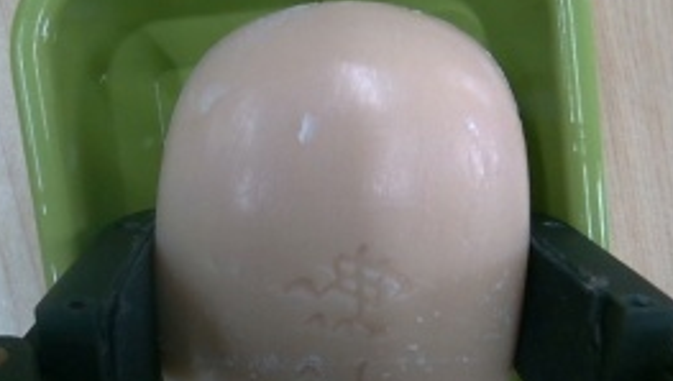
Prompt: Find the green soap dish and give the pixel. Don't guess: give unknown if it isn't shown.
Response: [47, 65]

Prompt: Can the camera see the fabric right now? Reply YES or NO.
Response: NO.

